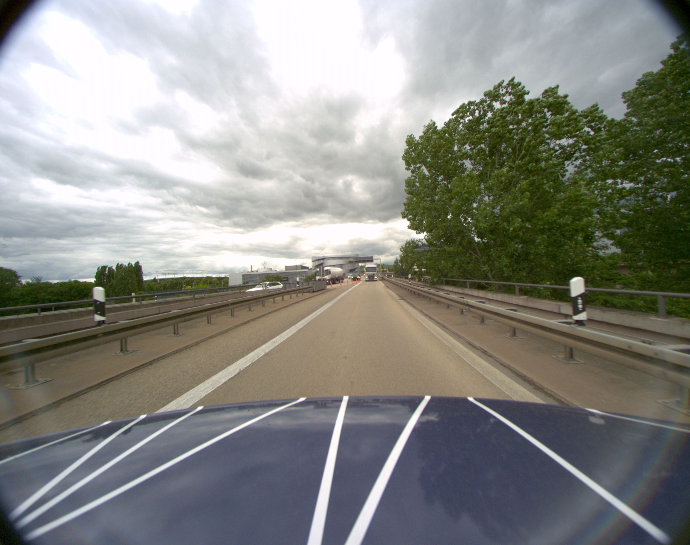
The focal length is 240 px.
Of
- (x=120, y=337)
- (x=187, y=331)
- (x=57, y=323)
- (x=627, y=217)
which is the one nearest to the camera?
(x=120, y=337)

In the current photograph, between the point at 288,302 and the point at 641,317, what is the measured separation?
781 inches

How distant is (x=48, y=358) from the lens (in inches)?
131

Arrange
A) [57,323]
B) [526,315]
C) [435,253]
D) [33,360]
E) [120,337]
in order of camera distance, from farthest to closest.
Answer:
[435,253]
[57,323]
[526,315]
[120,337]
[33,360]

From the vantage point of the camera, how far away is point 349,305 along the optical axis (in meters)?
12.5

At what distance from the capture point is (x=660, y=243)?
1657 cm

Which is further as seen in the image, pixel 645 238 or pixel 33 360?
pixel 645 238

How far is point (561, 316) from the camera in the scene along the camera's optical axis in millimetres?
4768

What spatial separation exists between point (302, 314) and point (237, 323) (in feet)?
9.10

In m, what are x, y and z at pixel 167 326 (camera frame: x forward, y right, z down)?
(5.43, -4.01, 1.15)

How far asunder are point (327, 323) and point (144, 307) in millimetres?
9484

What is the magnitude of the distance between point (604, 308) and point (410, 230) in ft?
37.4

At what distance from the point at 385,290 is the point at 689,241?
61.6 feet

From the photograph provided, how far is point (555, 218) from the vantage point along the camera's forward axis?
867 centimetres

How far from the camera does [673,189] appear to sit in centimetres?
1425

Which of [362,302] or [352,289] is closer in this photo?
[362,302]

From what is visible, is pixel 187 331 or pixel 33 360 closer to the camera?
pixel 33 360

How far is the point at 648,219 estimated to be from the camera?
16.0 metres

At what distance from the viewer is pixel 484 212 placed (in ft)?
31.5

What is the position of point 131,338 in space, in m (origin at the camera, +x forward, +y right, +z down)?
(4.51, -4.00, 1.17)

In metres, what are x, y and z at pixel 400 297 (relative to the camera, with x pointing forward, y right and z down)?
(15.83, 3.53, 1.43)

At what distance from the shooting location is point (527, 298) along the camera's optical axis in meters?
11.7

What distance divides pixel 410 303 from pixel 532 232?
653 cm
